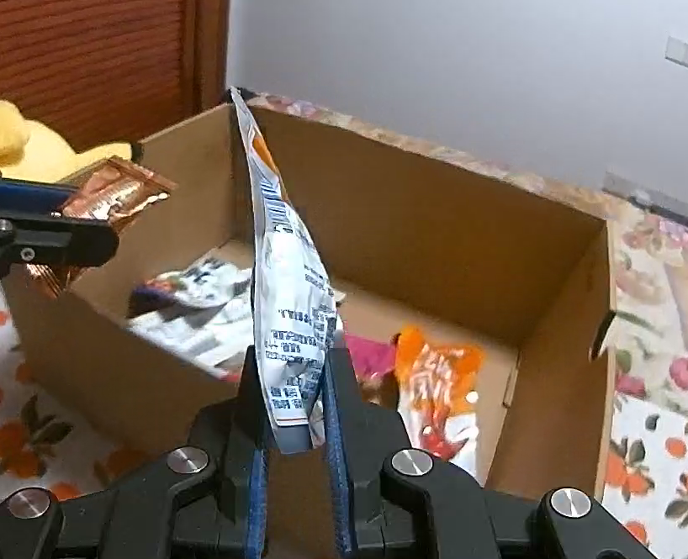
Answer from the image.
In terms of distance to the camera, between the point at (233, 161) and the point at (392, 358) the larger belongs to the point at (233, 161).
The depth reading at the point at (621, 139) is 1.790 meters.
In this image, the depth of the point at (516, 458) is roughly 0.264 meters.
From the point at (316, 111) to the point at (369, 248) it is 1.080 meters.
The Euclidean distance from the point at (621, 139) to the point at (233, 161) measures 1.878 meters.
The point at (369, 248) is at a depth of 0.403 meters.
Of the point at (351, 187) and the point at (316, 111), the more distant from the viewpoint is the point at (316, 111).
